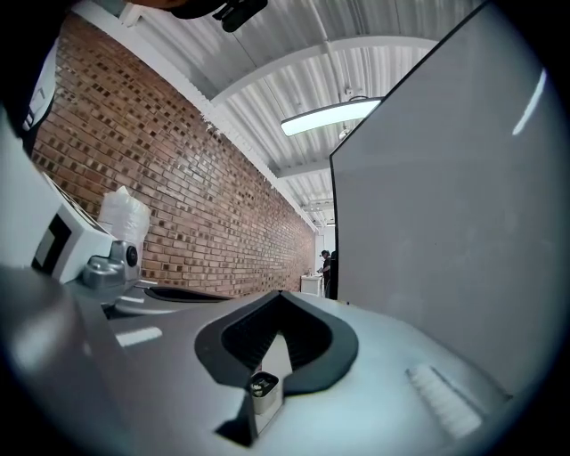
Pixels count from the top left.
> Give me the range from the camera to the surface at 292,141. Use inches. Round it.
around 76 inches
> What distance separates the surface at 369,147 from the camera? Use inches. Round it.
around 17 inches
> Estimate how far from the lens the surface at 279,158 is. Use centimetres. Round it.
around 232 centimetres
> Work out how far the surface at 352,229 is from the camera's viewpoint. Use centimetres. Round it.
around 49 centimetres
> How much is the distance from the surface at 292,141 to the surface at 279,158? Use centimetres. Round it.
around 47 centimetres
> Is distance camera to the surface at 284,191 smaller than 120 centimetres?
nope
